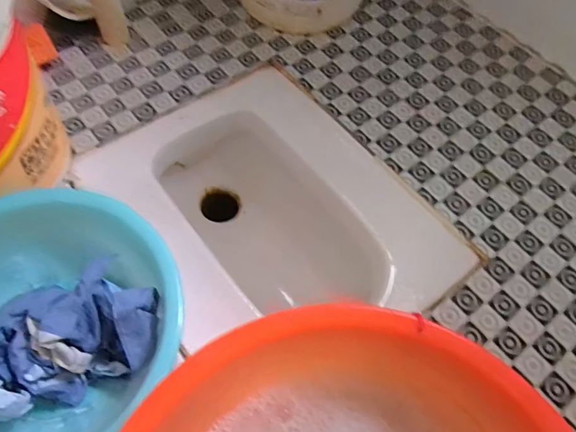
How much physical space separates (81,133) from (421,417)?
63.2cm

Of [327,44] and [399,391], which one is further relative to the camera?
[327,44]

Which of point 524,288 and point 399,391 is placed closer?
point 399,391

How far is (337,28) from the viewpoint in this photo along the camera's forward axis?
0.86 m

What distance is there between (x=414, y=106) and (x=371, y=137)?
10.8cm

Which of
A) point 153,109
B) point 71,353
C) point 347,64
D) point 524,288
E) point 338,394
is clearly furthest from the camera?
point 347,64

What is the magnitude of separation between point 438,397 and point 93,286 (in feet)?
1.32

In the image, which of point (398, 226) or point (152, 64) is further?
point (152, 64)

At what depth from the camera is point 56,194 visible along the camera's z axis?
1.607 feet

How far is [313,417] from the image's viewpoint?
0.49m

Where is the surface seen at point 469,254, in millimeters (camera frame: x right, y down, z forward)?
(260, 55, 636)

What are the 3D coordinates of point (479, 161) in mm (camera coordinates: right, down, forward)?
(312, -89, 726)

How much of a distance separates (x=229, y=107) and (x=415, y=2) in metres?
0.47

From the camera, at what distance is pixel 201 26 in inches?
33.05

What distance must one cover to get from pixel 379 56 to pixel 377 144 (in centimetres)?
21.0

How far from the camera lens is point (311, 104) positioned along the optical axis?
0.76 meters

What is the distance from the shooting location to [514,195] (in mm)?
692

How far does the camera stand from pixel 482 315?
1.957ft

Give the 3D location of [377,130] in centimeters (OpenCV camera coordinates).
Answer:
(15.1, -14.4, 74.3)

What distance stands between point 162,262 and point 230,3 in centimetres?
61.5

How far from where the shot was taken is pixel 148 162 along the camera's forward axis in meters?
0.67

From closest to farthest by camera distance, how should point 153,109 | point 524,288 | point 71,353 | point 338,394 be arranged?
point 71,353 < point 338,394 < point 524,288 < point 153,109

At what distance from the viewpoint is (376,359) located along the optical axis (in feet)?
1.69
